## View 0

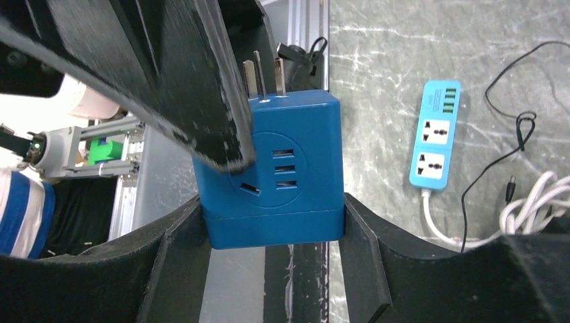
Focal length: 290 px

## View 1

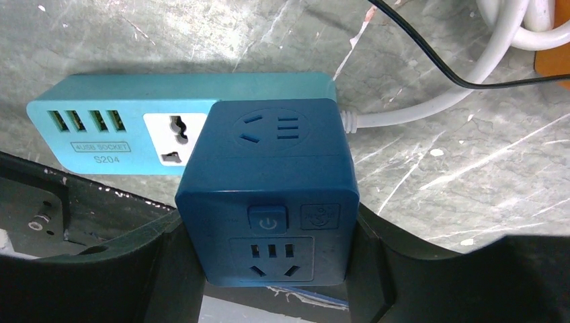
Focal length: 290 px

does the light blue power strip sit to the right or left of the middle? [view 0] right
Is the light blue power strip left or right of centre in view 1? left
